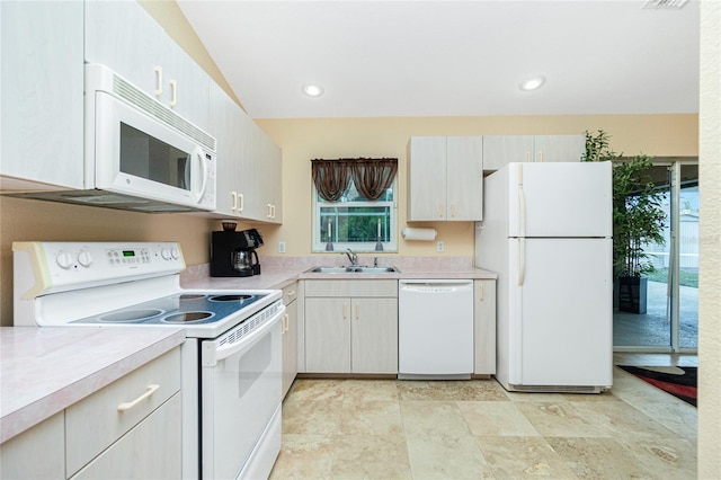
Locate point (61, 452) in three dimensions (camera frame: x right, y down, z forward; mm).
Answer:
(-594, 422, 644)

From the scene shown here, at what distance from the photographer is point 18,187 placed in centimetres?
103

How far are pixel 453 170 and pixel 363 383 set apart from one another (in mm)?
2031

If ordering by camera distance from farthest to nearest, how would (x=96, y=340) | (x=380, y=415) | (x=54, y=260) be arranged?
(x=380, y=415), (x=54, y=260), (x=96, y=340)

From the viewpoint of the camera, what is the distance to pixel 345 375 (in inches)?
109

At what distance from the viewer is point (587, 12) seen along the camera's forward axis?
229 centimetres

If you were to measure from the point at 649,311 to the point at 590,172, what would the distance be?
2060 mm

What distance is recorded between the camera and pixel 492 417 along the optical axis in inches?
85.5

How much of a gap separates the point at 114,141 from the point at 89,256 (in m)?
0.52

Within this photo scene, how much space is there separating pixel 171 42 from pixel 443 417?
104 inches

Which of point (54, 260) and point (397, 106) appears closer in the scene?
point (54, 260)

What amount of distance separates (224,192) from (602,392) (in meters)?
3.14

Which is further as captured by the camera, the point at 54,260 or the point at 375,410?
the point at 375,410

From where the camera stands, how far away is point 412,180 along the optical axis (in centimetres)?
301

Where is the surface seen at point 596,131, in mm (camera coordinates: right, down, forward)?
(2348, -1082, 3227)

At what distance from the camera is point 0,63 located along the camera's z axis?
2.57 ft

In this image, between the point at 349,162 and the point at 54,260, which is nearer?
the point at 54,260

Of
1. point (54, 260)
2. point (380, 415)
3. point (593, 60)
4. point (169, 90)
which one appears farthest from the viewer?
point (593, 60)

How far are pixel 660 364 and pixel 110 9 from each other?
4.66 metres

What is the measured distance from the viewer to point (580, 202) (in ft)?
8.04

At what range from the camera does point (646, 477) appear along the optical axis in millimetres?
1646

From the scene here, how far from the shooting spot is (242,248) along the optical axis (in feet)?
8.45

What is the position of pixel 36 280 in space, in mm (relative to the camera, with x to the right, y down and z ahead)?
(-1094, 135, 1096)
